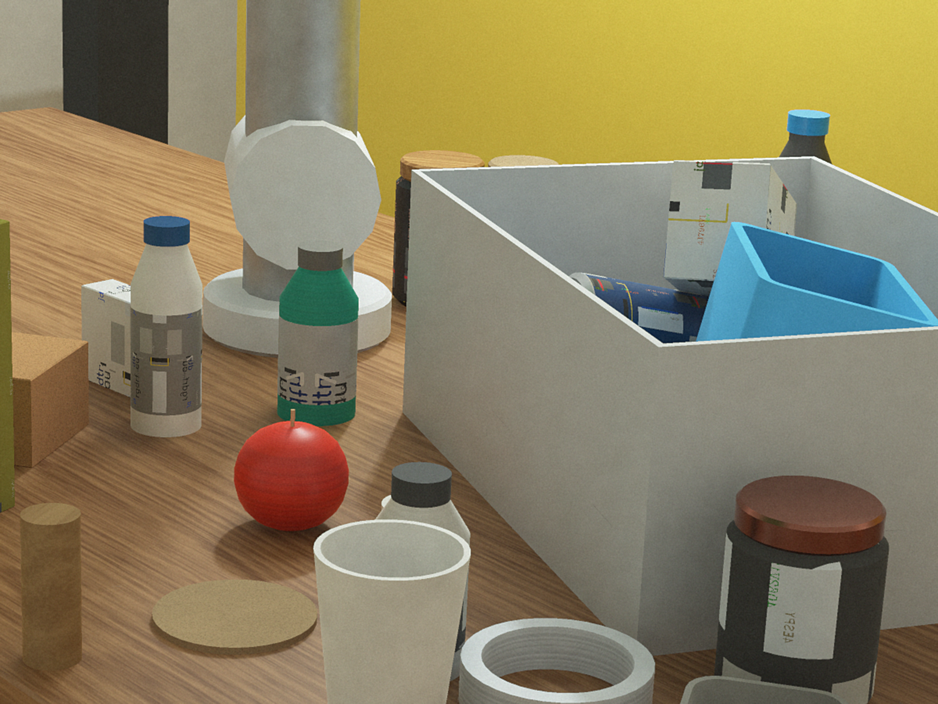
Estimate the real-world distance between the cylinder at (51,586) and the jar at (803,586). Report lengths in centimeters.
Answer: ~36.9 centimeters
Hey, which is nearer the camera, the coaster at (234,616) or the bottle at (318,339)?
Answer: the coaster
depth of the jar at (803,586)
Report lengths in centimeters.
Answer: ~104.5 centimeters
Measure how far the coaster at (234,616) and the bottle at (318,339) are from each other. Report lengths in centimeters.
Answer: ~32.5 centimeters
